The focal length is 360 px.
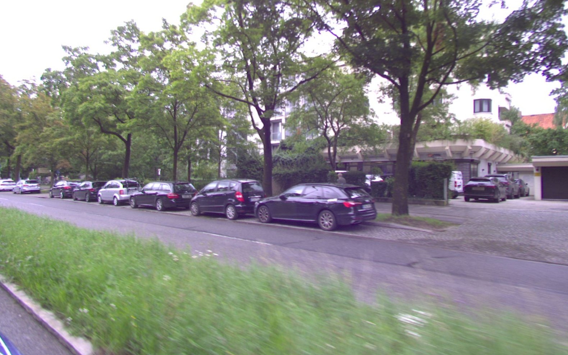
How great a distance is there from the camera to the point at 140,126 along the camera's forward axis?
75.0 ft

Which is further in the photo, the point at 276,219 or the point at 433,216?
the point at 433,216

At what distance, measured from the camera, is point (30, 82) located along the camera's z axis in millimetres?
51228

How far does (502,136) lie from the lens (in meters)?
30.5

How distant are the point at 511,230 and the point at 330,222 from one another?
18.6 ft

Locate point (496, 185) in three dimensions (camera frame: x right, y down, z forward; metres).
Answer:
(11.80, 0.45, 19.78)

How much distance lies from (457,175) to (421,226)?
28.8ft

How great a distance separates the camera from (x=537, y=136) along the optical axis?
135ft

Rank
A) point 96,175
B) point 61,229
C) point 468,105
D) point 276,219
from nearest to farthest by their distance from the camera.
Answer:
point 61,229
point 276,219
point 468,105
point 96,175

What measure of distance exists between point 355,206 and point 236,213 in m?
5.32

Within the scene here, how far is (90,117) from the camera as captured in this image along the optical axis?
920 inches

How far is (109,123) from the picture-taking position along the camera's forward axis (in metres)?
28.8

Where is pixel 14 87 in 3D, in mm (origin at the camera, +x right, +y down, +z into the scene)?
(-37904, -12341, 50550)

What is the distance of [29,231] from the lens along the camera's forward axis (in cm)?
746

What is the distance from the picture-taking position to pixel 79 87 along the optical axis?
945 inches

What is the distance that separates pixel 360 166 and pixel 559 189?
48.1ft

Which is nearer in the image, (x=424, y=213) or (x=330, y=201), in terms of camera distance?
(x=330, y=201)

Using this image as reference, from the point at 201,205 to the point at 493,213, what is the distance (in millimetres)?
12284

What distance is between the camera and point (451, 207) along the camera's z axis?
57.7 feet

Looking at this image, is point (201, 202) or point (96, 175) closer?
point (201, 202)

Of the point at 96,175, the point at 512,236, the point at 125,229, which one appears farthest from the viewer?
the point at 96,175

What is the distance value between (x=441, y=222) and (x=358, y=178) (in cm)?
957

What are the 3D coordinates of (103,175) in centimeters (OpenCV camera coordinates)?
(-2561, -22, 5133)
